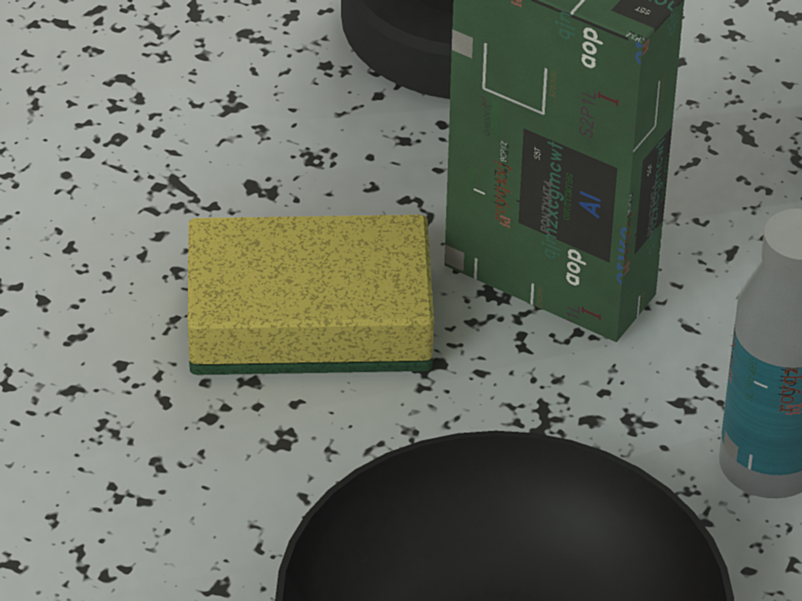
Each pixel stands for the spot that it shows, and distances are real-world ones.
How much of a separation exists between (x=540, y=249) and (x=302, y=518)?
19.6 cm

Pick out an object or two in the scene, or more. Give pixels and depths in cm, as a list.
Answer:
- sponge (309,295): 151.3 cm

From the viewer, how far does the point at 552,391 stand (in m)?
1.519

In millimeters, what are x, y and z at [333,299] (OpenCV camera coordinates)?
(-30, -1, 1512)

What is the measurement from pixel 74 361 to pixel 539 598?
9.66 inches

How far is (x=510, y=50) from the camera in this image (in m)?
1.460

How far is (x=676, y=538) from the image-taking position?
1.416 meters

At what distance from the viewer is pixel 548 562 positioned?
1439mm

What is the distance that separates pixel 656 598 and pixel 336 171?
0.306m

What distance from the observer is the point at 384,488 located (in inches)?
56.38

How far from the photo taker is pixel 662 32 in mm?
1430

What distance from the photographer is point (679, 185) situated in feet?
5.297

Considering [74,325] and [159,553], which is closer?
[159,553]

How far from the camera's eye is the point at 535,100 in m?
1.471

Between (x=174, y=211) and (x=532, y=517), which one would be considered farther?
(x=174, y=211)

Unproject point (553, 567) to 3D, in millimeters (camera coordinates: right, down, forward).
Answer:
(64, 112, 1438)

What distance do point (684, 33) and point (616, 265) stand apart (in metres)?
0.223
